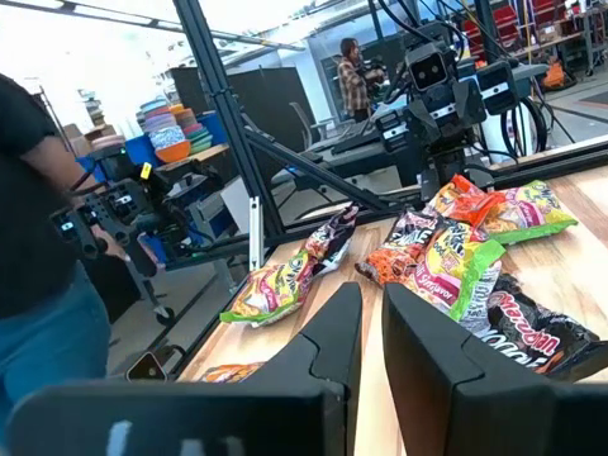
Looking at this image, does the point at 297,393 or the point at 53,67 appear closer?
the point at 297,393

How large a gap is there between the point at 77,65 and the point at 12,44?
0.483 meters

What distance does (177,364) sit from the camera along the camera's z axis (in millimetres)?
512

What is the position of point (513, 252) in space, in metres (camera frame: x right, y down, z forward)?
(0.251, 0.030, 0.472)

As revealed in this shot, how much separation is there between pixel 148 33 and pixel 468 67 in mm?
4575

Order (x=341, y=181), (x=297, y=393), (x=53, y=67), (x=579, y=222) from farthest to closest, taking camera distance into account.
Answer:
(x=53, y=67)
(x=341, y=181)
(x=579, y=222)
(x=297, y=393)

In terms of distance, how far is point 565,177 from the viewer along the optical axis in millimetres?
613

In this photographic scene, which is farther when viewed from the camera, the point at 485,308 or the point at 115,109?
the point at 115,109

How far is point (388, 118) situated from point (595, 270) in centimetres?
31.9

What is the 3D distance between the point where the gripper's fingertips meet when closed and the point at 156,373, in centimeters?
43.6

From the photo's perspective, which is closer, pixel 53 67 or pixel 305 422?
pixel 305 422

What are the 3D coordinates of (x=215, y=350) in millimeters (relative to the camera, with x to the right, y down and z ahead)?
(-107, 150, 513)

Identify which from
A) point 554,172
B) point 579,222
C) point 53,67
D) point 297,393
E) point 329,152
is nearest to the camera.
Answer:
point 297,393

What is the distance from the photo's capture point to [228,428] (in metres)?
0.036

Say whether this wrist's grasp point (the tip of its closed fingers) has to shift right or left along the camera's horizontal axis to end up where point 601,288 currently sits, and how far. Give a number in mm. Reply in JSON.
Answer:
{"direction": "right", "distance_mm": 257}

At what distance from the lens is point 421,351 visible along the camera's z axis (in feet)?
0.238

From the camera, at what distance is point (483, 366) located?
60 millimetres

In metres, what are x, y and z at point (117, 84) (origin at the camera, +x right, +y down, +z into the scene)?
(-1.804, -1.396, 4.122)

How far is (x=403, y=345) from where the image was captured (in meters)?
0.084

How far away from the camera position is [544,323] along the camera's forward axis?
281 mm

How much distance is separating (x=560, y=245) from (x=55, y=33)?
15.102ft

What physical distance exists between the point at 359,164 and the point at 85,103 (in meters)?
3.572

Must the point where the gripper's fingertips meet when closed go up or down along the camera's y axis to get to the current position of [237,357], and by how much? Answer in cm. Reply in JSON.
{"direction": "down", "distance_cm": 13.0}

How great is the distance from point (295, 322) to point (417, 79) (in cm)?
36.1

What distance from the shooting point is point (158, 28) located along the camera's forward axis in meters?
4.392

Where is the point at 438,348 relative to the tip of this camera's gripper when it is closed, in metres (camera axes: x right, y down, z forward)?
(0.004, 0.001, -0.040)

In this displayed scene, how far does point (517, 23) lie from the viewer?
4.255 meters
